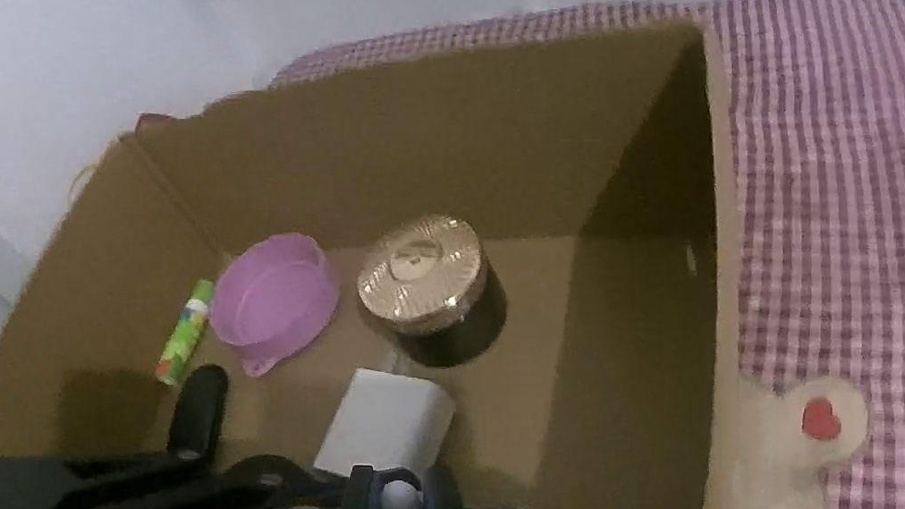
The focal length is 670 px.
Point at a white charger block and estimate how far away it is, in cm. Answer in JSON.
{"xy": [386, 423], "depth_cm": 25.6}
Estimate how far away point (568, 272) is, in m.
0.294
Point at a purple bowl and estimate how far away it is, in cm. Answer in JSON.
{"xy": [277, 307], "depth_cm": 34.6}
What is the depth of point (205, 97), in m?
1.057
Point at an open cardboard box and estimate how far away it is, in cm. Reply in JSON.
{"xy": [639, 195], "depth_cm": 26.8}
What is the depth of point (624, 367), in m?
0.256
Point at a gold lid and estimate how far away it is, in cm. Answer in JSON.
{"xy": [425, 284], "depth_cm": 26.8}
